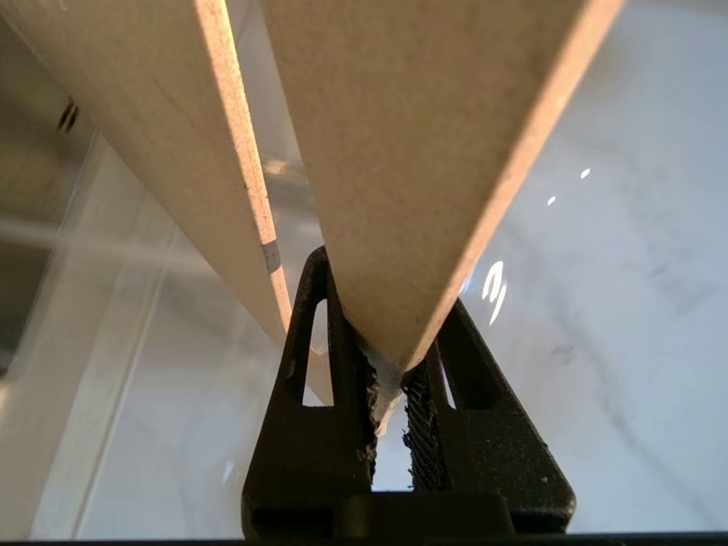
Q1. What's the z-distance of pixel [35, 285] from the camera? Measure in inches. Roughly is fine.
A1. 16 in from the camera.

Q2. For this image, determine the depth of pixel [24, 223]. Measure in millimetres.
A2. About 419 mm from the camera.

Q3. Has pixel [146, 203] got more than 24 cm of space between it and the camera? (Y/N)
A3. Y.

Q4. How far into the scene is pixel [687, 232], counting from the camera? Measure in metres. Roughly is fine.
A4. Maybe 0.53 m.

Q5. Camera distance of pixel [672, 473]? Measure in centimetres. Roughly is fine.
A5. 49 cm or so.

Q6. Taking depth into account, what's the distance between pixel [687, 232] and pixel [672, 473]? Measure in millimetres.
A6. They're about 241 mm apart.

